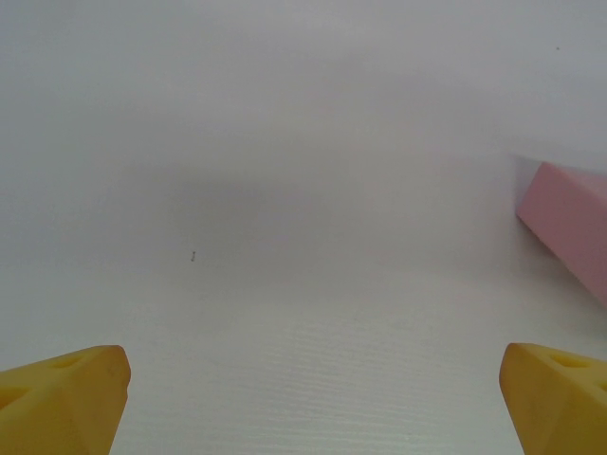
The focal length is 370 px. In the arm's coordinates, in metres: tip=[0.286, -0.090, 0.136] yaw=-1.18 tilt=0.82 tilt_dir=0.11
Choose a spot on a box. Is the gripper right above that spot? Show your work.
Box: at (569, 228)
Spot straight below the gripper: (247, 358)
Error right in the image ≈ 0.183 m
Error up in the image ≈ 0.073 m
Image right, in the arm's axes = (cos(yaw), sin(yaw)) = (cos(-1.18), sin(-1.18)) = (0.381, -0.925)
Image up, in the arm's axes = (-sin(yaw), cos(yaw)) = (0.925, 0.381)
Move = error right × image right + error up × image up = 0.183 × (0.381, -0.925) + 0.073 × (0.925, 0.381) = (0.137, -0.141) m
Goal = tip + move = (0.286, -0.090) + (0.137, -0.141) = (0.423, -0.231) m
Distance to move = √(0.137² + (-0.141)²) = 0.197 m
Lined up (within 0.02 m)? 0.197 ≥ 0.02, so no
